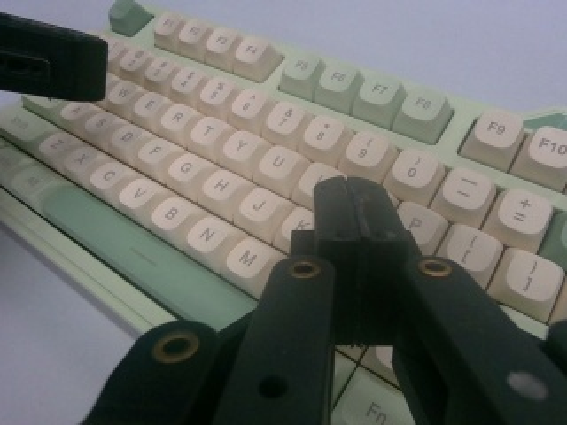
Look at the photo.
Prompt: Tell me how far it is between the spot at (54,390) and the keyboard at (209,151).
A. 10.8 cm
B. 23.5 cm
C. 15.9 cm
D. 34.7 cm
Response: A.

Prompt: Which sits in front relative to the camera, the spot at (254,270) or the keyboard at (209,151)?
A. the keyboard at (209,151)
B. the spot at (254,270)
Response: B.

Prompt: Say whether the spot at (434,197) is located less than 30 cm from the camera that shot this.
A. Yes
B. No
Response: A.

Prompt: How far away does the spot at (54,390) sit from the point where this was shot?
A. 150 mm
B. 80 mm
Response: A.

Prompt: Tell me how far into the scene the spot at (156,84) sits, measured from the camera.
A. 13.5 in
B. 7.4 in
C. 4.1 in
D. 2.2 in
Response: B.

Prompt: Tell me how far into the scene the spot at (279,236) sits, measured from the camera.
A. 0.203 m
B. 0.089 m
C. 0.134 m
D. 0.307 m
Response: C.

